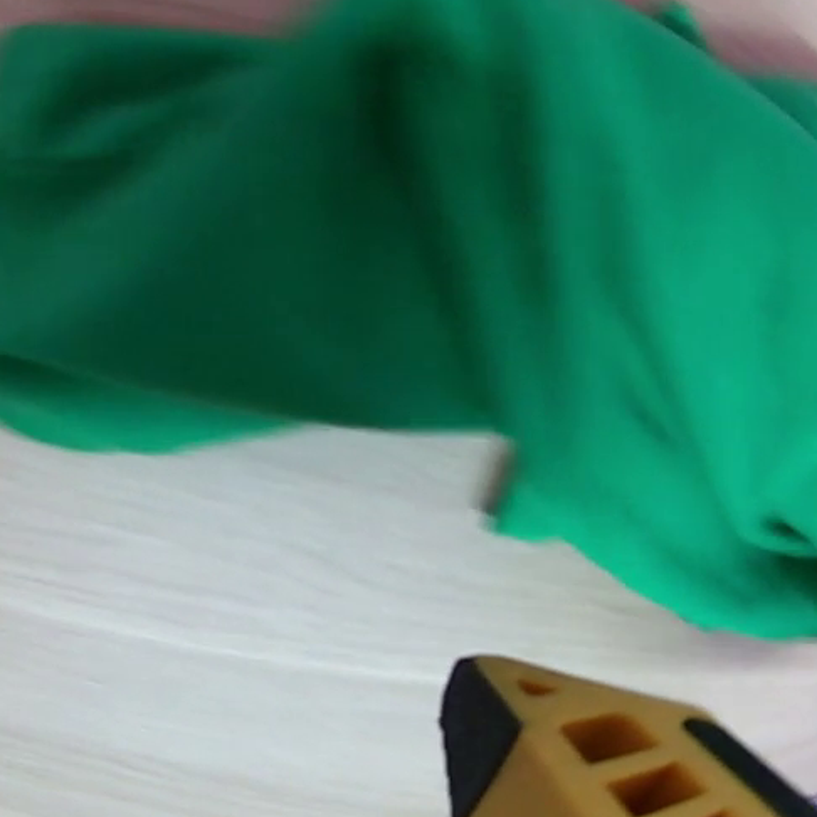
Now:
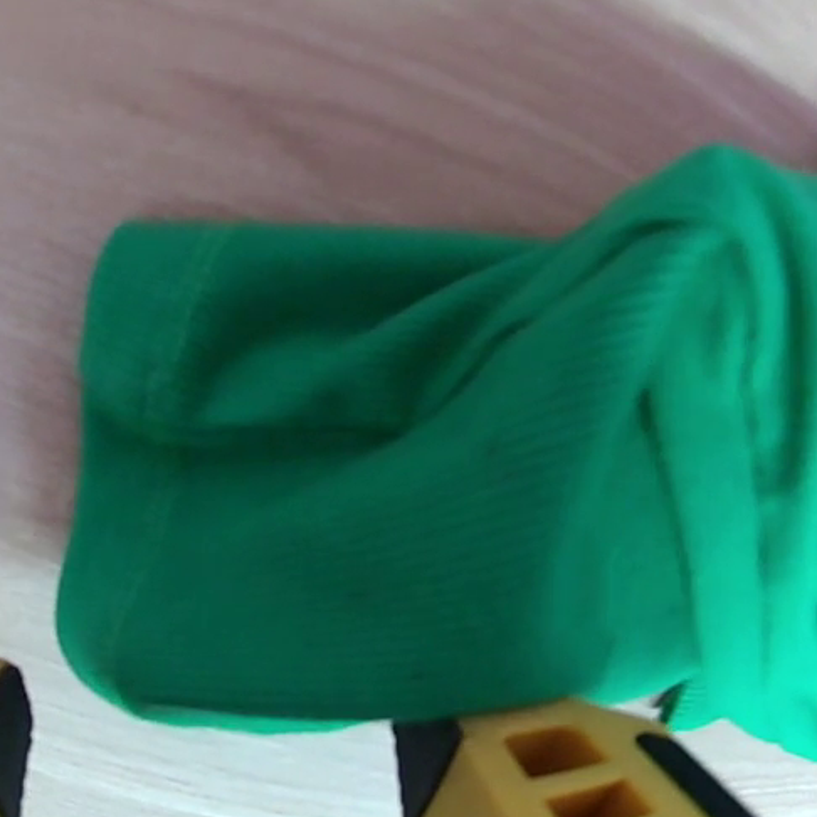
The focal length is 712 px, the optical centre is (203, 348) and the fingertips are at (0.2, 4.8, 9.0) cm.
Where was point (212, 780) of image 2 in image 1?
[114, 589]
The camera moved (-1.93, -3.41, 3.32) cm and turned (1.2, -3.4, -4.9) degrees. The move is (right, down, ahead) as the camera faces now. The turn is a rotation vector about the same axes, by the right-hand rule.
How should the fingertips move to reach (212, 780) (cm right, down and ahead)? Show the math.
In image 1: (114, 589)
Lens distortion: too large to triangulate
Depth ≈ 13.1 cm
Right of the camera ≈ 0.2 cm
Down from the camera ≈ 9.3 cm
From the fingertips = (right, down, depth) - fingertips = (0.2, 9.3, 13.1) - (0.2, 4.8, 9.0) = (0.0, 4.5, 4.1) cm
Between the fingers? no
